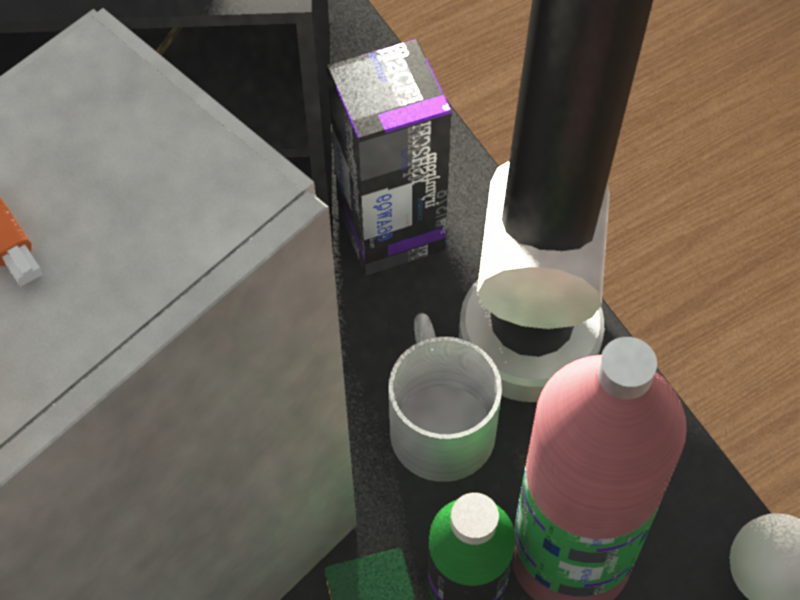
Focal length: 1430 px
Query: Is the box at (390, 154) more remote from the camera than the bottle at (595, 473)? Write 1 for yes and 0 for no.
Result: 1
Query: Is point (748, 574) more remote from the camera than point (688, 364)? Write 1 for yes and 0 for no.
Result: 0
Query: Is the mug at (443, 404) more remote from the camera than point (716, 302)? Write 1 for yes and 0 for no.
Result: 0
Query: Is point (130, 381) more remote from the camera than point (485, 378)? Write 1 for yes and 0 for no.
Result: 0
